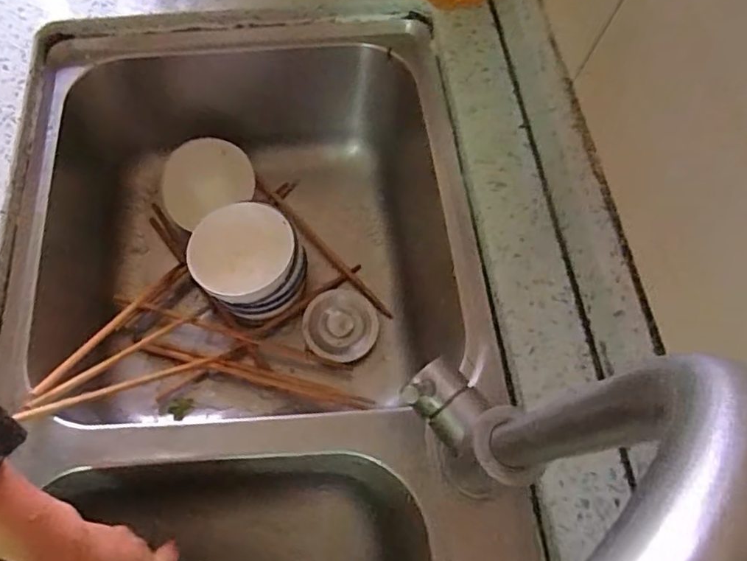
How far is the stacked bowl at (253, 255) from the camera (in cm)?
63.2
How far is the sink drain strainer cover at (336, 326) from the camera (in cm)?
65.1
